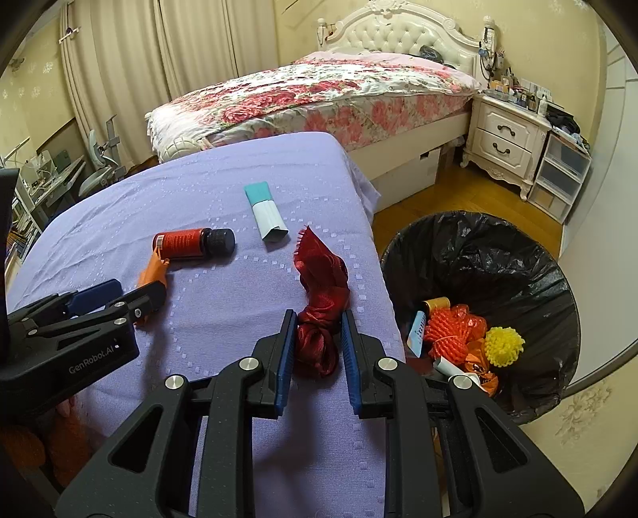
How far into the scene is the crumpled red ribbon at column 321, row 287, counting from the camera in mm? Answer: 125
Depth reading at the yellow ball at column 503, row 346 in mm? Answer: 214
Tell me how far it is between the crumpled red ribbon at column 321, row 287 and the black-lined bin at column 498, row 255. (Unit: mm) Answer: 293
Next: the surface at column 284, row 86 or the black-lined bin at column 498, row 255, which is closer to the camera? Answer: black-lined bin at column 498, row 255
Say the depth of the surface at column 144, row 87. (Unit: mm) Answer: 1573
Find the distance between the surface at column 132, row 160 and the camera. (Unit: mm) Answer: 1991
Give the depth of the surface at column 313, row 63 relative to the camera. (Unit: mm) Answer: 1666
